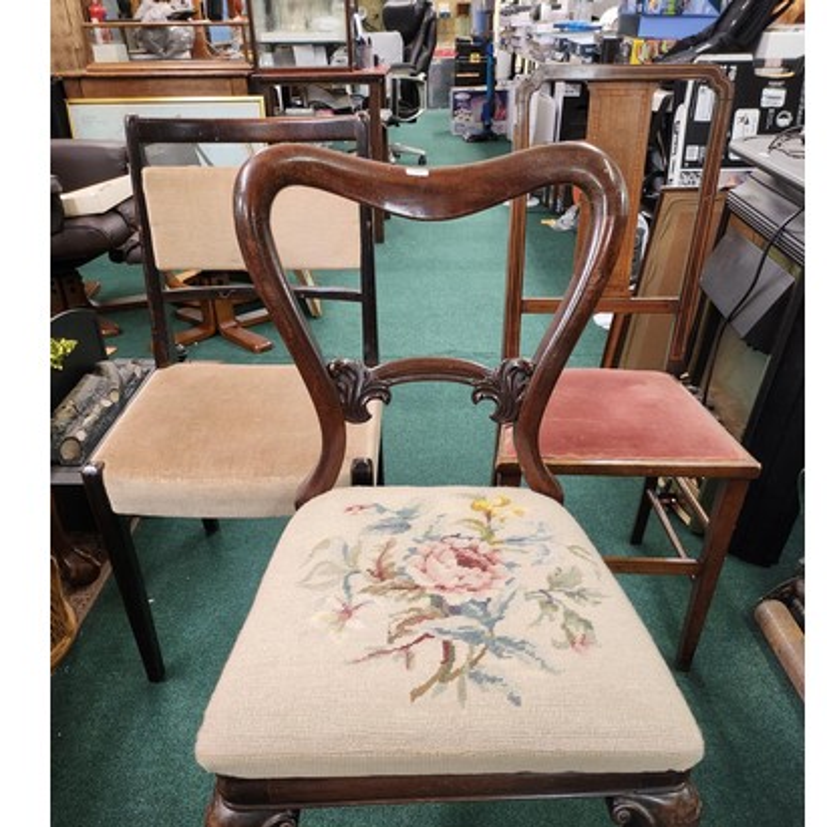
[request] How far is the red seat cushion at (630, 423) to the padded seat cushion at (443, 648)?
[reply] roughly 56 cm
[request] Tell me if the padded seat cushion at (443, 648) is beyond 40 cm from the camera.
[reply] yes
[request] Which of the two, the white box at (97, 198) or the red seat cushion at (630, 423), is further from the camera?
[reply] the white box
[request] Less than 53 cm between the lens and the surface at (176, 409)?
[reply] no
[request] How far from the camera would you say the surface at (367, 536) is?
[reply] roughly 99 cm
